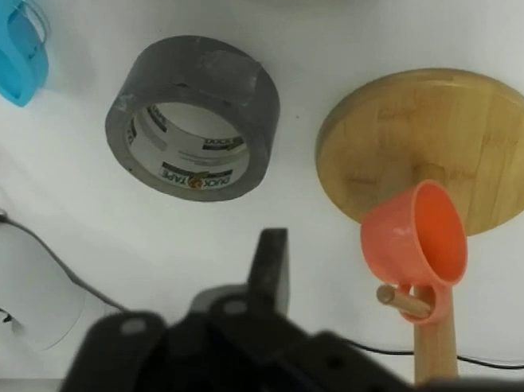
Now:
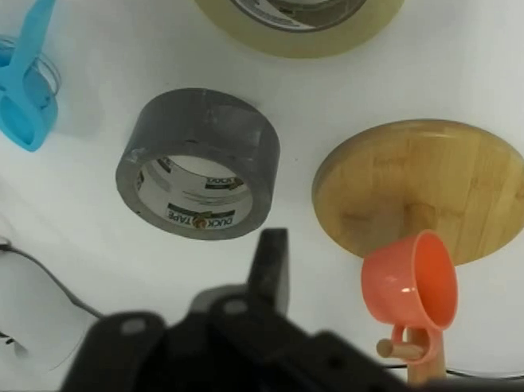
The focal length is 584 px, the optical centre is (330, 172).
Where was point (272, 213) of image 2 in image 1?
[271, 171]
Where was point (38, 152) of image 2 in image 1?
[28, 107]
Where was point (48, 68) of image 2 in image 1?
[36, 14]
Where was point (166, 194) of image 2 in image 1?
[160, 152]
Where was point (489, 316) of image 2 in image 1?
[504, 295]
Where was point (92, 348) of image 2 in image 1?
on the gripper
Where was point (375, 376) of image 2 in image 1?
on the gripper
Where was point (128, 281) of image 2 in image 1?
[127, 257]
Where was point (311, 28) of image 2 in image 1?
out of view
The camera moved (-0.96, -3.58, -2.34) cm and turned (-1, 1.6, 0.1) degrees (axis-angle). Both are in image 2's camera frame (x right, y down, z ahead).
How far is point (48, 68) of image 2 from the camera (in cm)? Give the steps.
In image 1: (36, 14)
Lens distortion: small
With the camera's turn undone = (36, 14) rotated by (1, -1.6, -0.1) degrees = (13, 1)
Disparity in y = 1 - 68 = -67 px
Pixels from centre = 1 - 172 = -171 px
Depth = (focal length * move down - pixels from centre * move ahead) / disparity = (584 * (-3.58) - (-171) * (-2.34)) / (-67) = (-2090.72 - 400.14) / (-67) = -2490.86 / (-67) = 37.2 cm
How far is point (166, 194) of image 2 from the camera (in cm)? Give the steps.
In image 1: (160, 152)
Lens distortion: small
With the camera's turn undone = (160, 152) rotated by (1, -1.6, -0.1) degrees = (142, 142)
Disparity in y = 142 - 194 = -52 px
Pixels from centre = 142 - 172 = -30 px
Depth = (focal length * move down - pixels from centre * move ahead) / disparity = (584 * (-3.58) - (-30) * (-2.34)) / (-52) = (-2090.72 - 70.2) / (-52) = -2160.92 / (-52) = 41.6 cm
